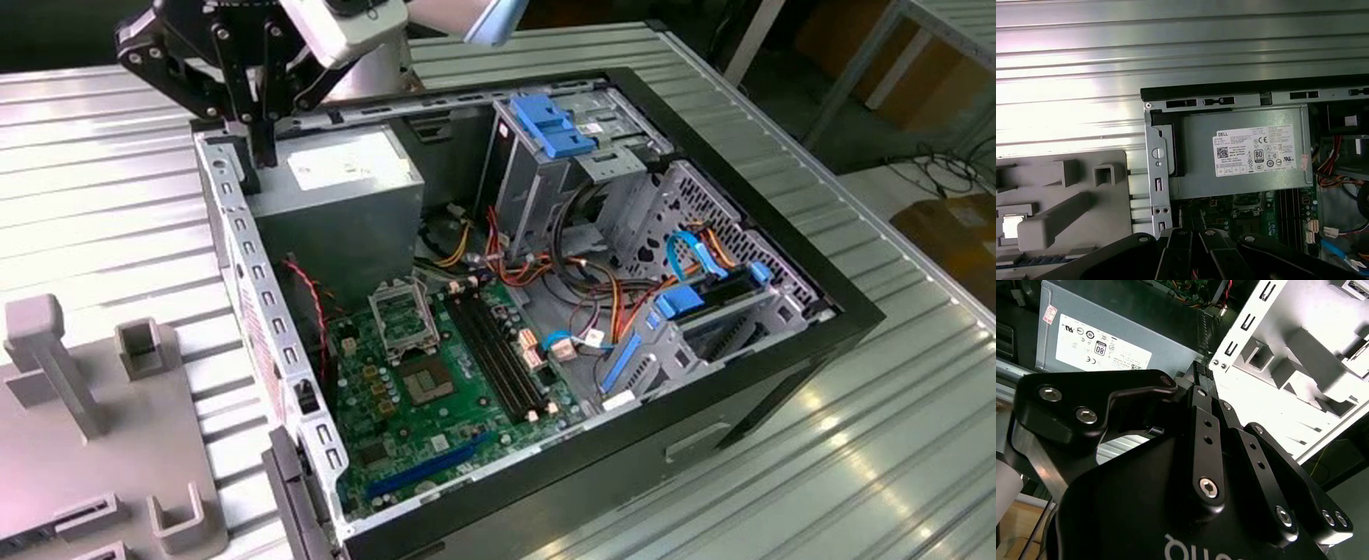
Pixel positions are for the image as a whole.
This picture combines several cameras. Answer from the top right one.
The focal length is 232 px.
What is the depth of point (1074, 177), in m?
0.349
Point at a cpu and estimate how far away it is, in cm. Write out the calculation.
Position in the image: (1012, 225)
Opposite edges: (1013, 238), (1014, 215)
Span in pixels = sqrt((1014 - 1013)^2 + (238 - 215)^2) = 23 px
True span ≈ 3.4 cm
Depth = focal length * true span / span in pixels = 232 * 3.4 / 23 = 34.3 cm
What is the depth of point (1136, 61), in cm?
36.6
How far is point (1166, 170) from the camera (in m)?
0.199
